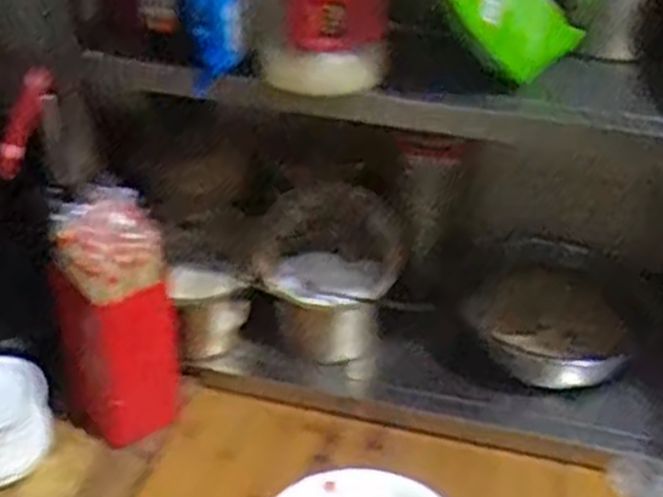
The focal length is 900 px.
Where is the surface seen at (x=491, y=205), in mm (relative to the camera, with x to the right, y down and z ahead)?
(172, -46, 961)

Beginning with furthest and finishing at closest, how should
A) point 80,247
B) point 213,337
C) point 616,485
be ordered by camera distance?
point 213,337, point 616,485, point 80,247

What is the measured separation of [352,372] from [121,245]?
0.295m

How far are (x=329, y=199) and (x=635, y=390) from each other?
1.216ft

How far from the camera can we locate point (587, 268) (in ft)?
3.080

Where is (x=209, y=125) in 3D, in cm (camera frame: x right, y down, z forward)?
(-12.5, -12.6, 91.4)

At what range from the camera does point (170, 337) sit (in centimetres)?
83.2

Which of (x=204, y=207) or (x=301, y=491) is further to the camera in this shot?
(x=204, y=207)

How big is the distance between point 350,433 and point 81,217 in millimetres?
330

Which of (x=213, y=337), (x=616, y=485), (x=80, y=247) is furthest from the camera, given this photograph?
(x=213, y=337)

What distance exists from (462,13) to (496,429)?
16.45 inches

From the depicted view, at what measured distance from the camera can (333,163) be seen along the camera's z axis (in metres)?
0.929

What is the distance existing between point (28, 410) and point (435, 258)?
46.5 cm

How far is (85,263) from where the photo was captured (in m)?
0.747

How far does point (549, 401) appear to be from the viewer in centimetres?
88.1

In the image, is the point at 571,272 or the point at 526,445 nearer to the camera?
the point at 526,445

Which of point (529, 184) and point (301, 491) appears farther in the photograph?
point (529, 184)

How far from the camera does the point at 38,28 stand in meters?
0.787

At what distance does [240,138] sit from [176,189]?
86mm

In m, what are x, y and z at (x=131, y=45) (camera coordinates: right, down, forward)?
(-0.189, -0.192, 0.841)

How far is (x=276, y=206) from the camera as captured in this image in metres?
0.942

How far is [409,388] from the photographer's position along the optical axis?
90.5 cm

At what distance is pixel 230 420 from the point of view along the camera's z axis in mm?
908
